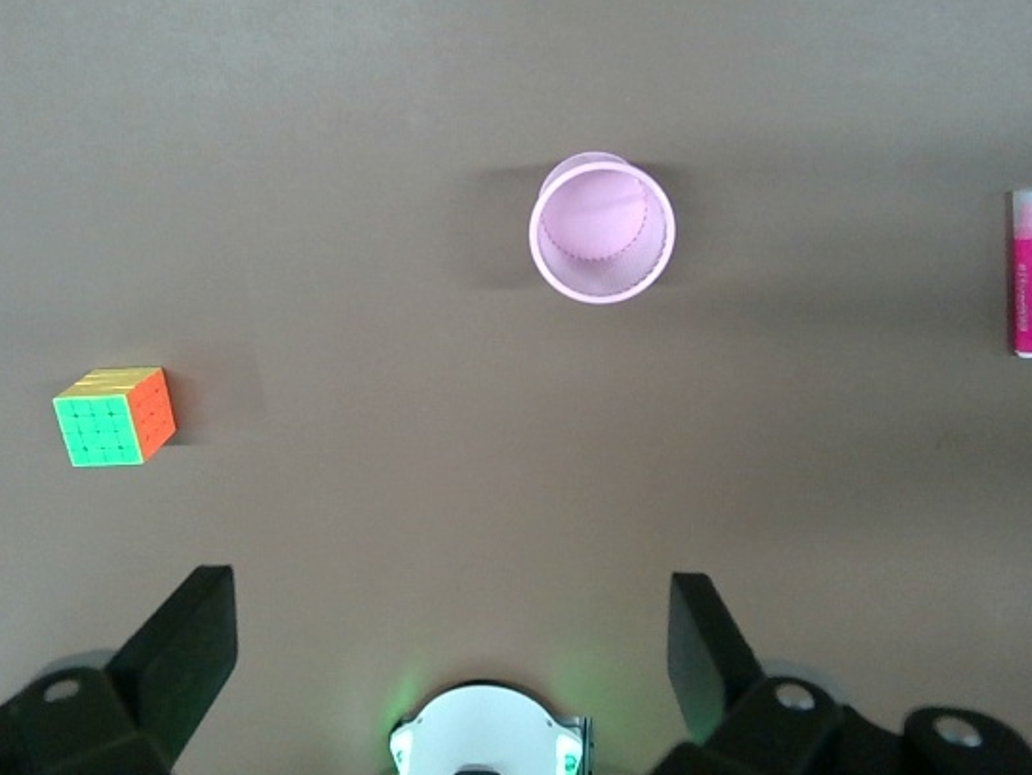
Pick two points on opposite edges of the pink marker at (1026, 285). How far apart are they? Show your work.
Actual size ≈ 12.9 cm
Endpoints: (1025, 189), (1027, 356)
Size in the image = √((1027 - 1025)² + (356 - 189)²) = 167 px
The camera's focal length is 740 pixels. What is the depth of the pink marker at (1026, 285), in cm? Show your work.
Distance = focal length × actual size / size in the image = 740 × 12.9 / 167 = 57.2 cm
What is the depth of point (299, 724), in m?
0.74
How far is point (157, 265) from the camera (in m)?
0.58
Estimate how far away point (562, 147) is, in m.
0.54
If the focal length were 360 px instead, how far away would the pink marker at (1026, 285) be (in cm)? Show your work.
Distance = focal length × actual size / size in the image = 360 × 12.9 / 167 = 27.8 cm
